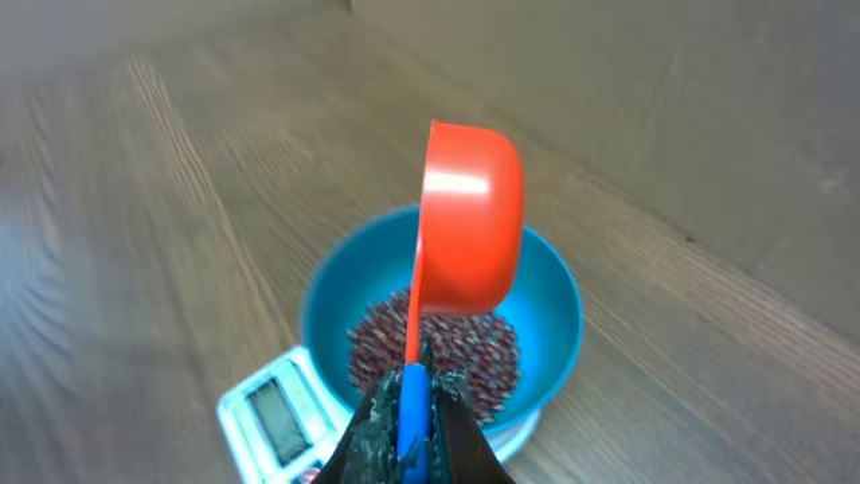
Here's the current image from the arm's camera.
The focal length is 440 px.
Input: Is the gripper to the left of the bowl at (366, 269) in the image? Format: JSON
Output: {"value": false}
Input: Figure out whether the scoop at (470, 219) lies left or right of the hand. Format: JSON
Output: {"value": "right"}
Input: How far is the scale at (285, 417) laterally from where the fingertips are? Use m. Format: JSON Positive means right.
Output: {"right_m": -0.100}
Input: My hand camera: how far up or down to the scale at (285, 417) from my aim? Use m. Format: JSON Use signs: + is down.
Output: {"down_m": 0.170}
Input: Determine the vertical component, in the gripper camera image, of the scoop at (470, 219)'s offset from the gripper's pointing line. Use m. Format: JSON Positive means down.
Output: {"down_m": -0.029}
